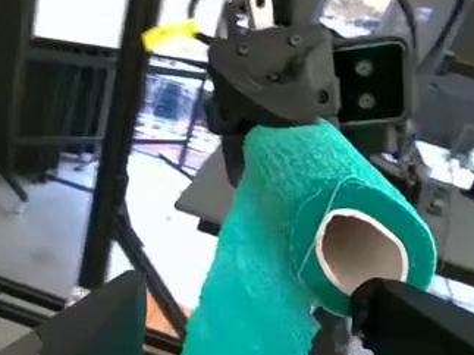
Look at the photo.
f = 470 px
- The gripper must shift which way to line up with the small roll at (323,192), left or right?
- From what I can see, right.
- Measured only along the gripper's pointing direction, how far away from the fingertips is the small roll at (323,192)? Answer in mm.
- Around 13 mm forward.
